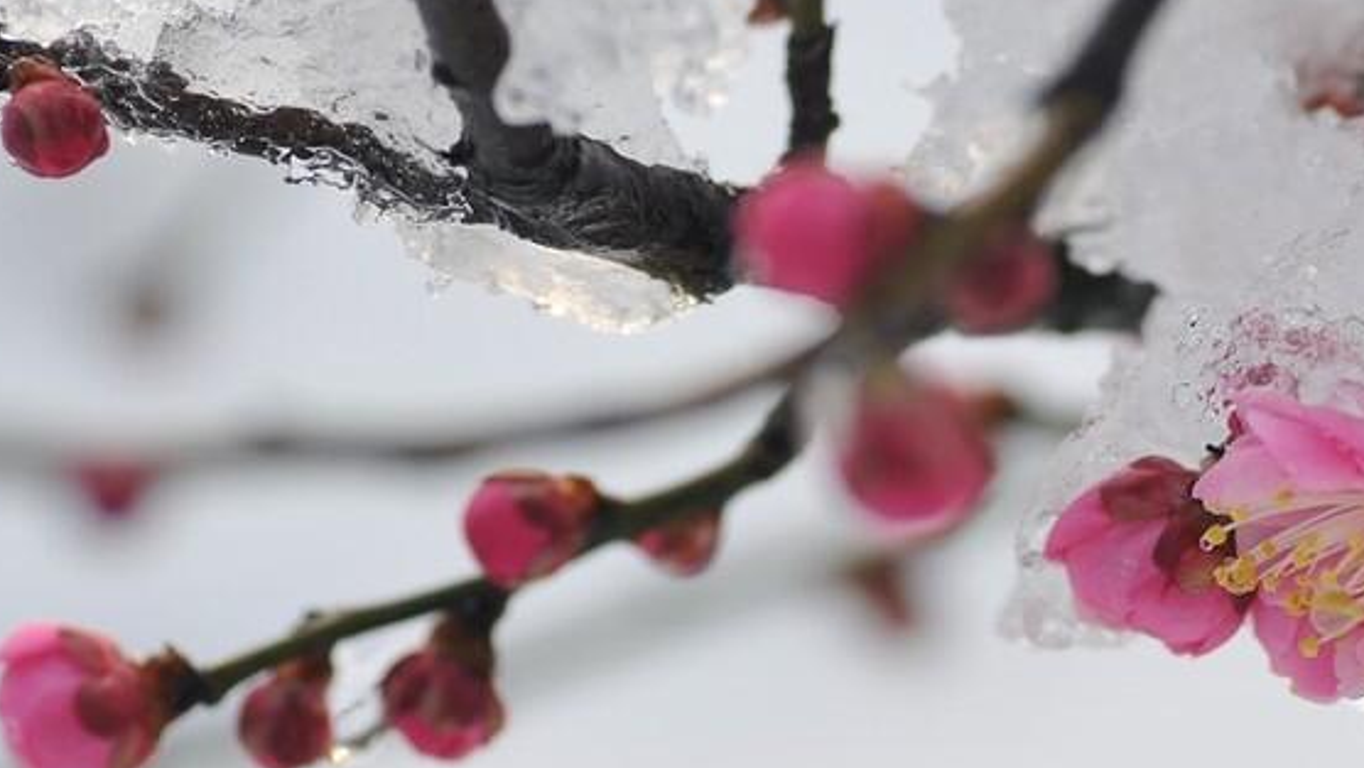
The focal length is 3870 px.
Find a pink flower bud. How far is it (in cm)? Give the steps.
Pixel: (1146, 558)
Opposite edges: (1092, 489), (1215, 646)
Apparent size = sqrt((1215 - 1092)**2 + (646 - 489)**2) = 199 px
Actual size ~ 1.1 cm
Distance from the camera = focal length * actual size / apparent size = 3870 * 1.1 / 199 = 21.4 cm
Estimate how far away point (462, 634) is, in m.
0.20
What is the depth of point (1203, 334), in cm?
20.4
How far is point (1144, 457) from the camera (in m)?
0.21
